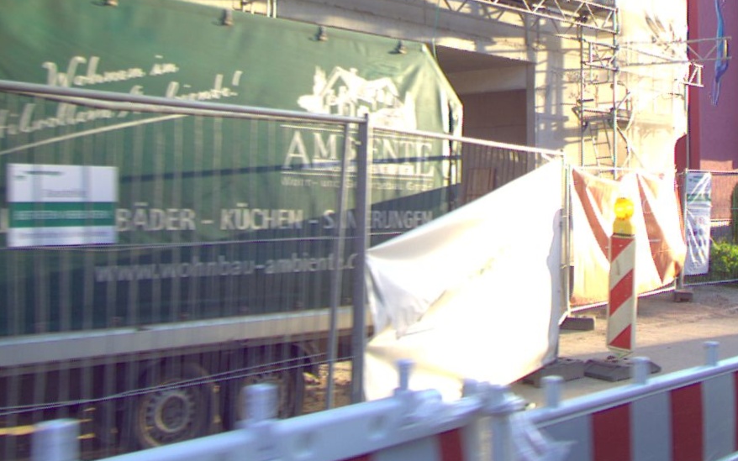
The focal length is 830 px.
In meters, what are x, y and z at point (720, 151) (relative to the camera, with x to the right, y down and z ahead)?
(10.80, -2.35, 25.82)

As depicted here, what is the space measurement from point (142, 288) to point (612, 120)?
12.8m

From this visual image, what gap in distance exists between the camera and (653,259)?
12.2 m

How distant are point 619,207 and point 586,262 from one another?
1.20 metres

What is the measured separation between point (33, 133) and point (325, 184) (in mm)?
1728

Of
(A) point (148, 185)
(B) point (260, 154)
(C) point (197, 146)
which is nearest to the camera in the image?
(A) point (148, 185)

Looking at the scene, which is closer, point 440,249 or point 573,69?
point 440,249

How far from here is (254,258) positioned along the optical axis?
5078mm

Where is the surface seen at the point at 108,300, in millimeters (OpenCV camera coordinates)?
(-1399, 359, 4468)

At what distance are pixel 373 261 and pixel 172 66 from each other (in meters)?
1.55

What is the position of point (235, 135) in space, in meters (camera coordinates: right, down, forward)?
(-0.77, -0.53, 4.79)

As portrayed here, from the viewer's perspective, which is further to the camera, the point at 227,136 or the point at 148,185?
the point at 227,136

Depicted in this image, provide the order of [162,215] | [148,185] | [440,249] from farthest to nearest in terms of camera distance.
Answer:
[440,249], [162,215], [148,185]

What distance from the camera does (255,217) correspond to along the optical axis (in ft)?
14.1

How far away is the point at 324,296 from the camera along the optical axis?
4.52 m

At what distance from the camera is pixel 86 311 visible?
4.44 m

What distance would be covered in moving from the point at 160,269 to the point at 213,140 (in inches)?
30.5

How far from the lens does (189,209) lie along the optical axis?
14.5ft

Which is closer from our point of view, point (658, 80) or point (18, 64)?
point (18, 64)

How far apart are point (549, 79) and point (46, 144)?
13294mm

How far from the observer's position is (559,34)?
16401 mm

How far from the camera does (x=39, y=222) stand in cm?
321

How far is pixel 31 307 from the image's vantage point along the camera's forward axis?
410 cm
